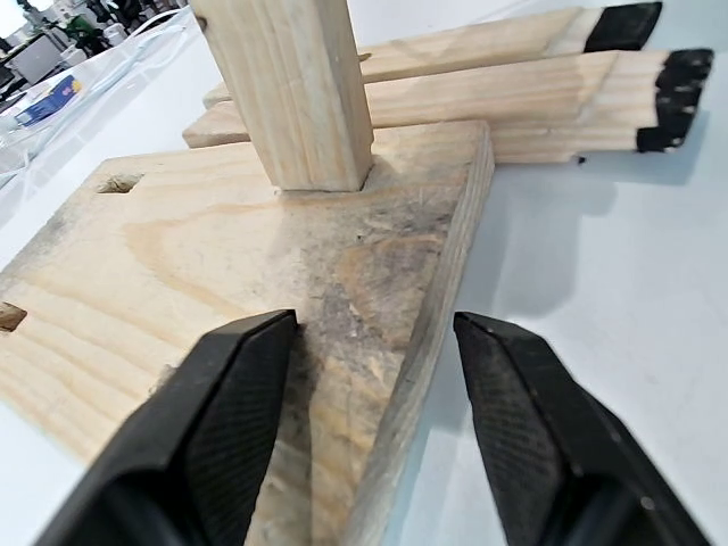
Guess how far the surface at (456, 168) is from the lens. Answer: ~11.2 centimeters.
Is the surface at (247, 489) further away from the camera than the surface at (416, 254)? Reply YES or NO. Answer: NO.
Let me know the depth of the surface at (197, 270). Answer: ~12.7 centimeters.
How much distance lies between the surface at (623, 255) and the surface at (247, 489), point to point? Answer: ~12.8 centimeters.
